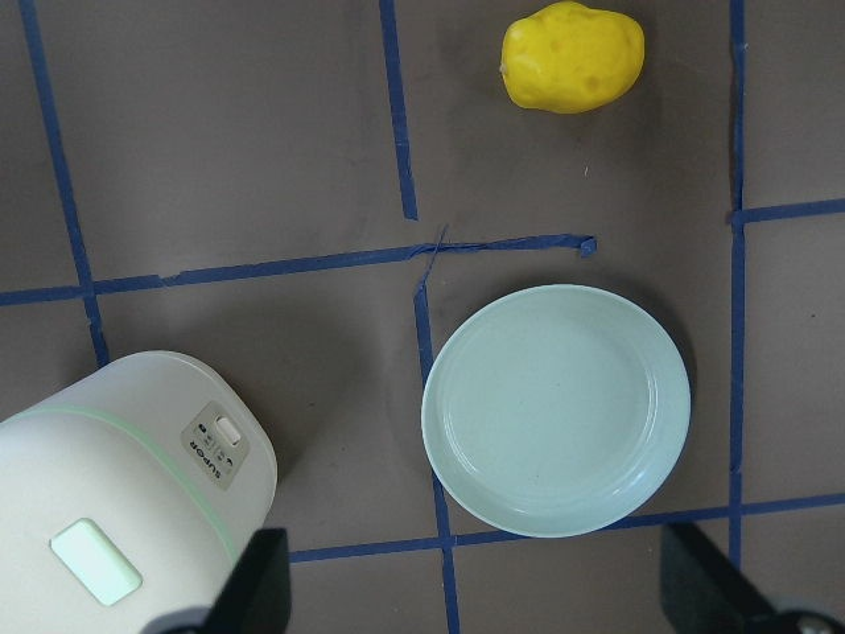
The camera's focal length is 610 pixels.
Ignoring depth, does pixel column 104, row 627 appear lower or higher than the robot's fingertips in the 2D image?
Lower

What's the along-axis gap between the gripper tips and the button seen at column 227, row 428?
Approximately 23.9 centimeters

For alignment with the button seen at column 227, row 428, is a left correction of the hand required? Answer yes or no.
Yes

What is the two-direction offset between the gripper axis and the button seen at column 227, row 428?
Left by 14.2 centimeters; down by 3.7 centimeters

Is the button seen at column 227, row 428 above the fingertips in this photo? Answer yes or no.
Yes

